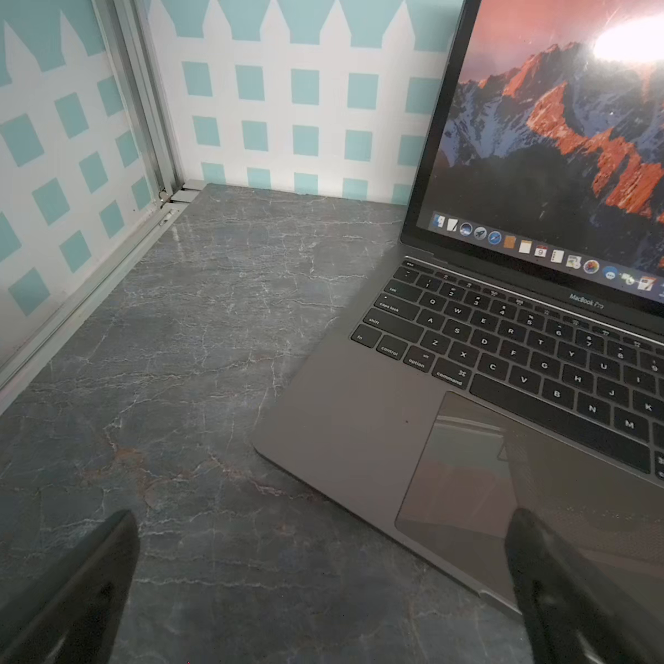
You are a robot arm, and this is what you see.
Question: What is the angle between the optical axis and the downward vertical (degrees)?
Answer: 45 degrees

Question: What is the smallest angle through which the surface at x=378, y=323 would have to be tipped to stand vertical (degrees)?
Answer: 88 degrees

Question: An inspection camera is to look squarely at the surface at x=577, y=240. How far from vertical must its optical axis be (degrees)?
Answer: 71 degrees

